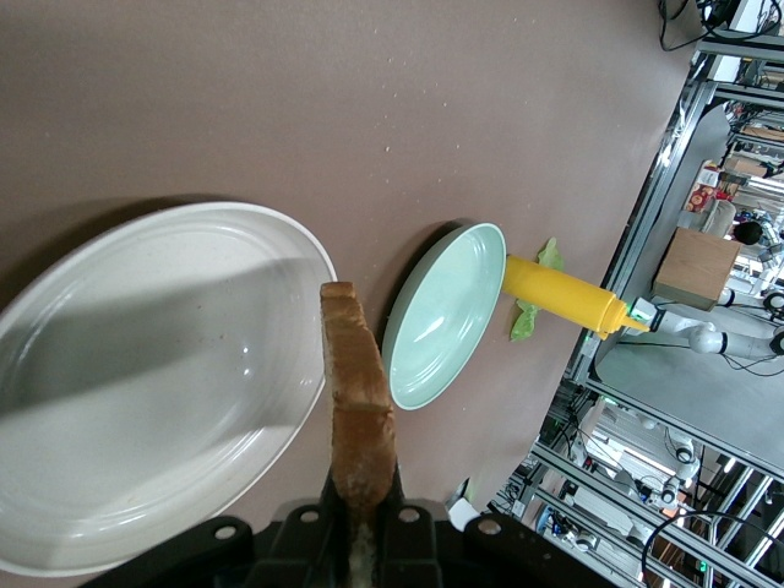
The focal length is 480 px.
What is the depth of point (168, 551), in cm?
10.2
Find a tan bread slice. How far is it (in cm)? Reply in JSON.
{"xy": [363, 417], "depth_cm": 12.6}
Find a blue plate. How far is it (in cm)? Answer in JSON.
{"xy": [442, 311], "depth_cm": 50.6}
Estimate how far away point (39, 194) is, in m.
0.176
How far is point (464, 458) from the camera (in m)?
0.885
